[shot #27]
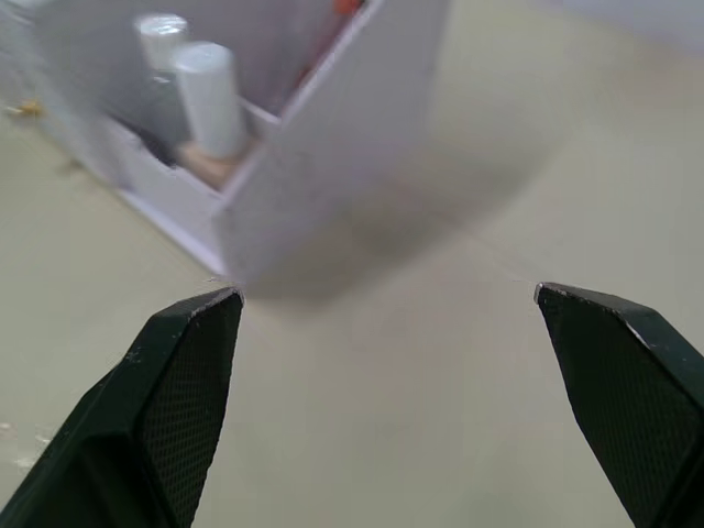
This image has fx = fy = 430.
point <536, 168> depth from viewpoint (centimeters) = 33.2
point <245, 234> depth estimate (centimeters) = 22.0
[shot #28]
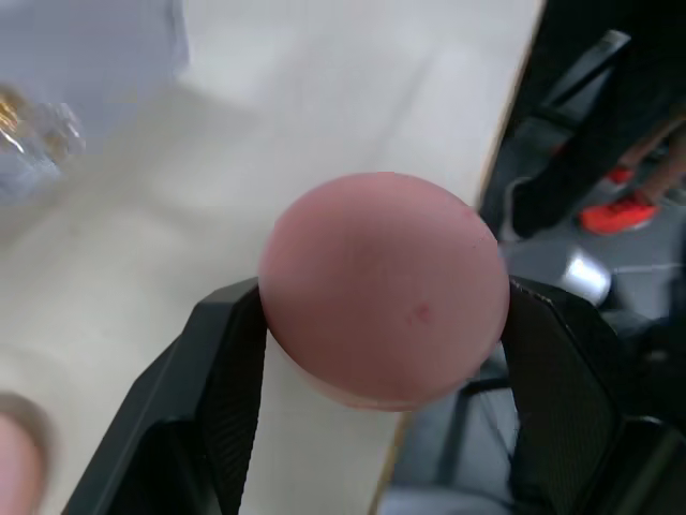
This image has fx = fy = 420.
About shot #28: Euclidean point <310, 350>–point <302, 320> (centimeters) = 0.6
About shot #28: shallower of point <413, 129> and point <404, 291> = point <404, 291>
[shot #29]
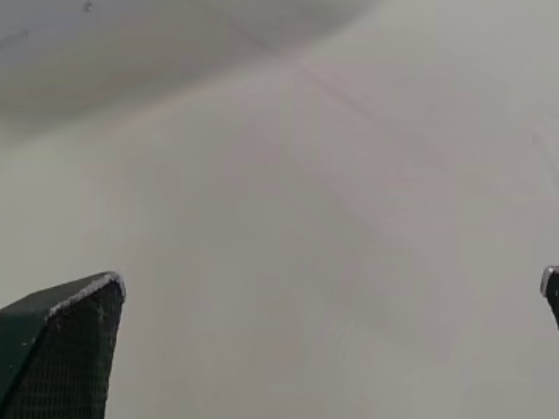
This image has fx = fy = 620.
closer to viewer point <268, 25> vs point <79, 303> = point <79, 303>
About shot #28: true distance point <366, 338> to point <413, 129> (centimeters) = 21.9
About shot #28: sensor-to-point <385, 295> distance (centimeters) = 7.9
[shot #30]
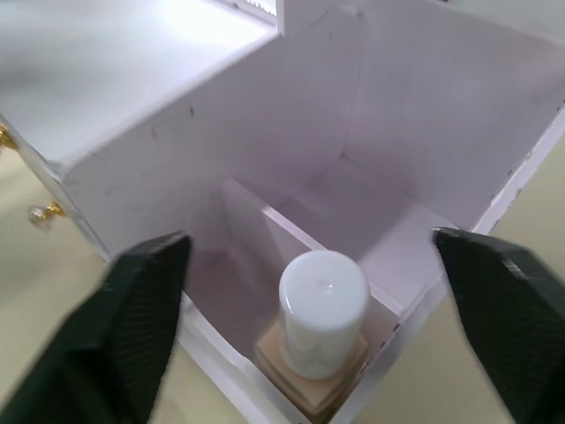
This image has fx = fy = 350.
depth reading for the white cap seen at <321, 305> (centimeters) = 8.6
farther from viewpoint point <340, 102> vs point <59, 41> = point <340, 102>
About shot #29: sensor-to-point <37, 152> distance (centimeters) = 24.6
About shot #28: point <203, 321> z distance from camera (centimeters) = 7.3
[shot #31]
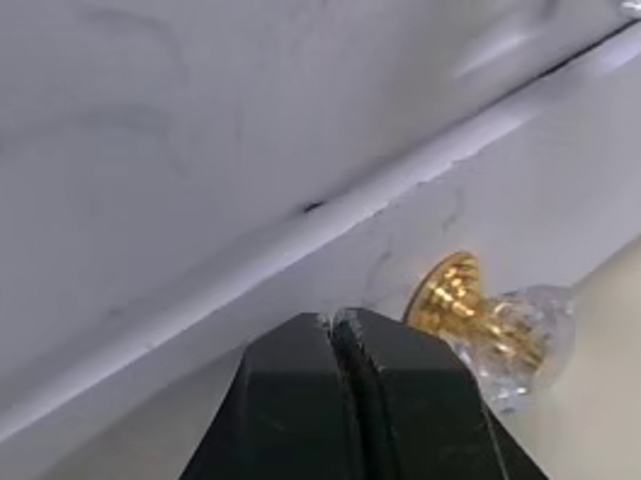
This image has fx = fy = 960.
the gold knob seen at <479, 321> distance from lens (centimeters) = 11.6
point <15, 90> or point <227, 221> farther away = point <227, 221>
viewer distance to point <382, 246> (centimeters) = 10.2
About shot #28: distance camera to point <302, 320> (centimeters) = 7.8
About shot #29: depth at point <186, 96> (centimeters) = 28.8
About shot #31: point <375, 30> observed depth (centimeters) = 8.5
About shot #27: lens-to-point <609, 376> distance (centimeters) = 7.4
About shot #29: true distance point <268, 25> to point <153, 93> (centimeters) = 8.9
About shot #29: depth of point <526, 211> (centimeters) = 28.7
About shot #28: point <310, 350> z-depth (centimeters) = 7.7
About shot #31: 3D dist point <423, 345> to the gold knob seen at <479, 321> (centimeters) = 2.9
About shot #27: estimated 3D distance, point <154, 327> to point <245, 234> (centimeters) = 15.5
